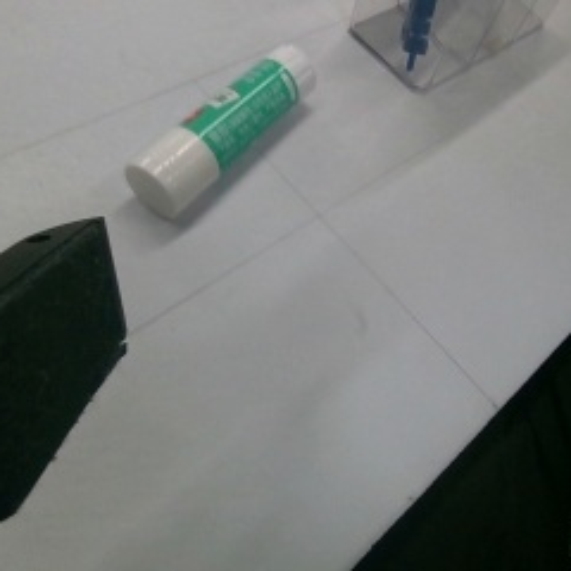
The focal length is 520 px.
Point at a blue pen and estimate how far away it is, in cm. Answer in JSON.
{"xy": [415, 32], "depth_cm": 25.3}
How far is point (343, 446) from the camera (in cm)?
18.0
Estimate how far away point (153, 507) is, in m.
0.159
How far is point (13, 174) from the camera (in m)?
0.200
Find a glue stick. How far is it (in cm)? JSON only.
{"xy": [182, 165], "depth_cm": 19.2}
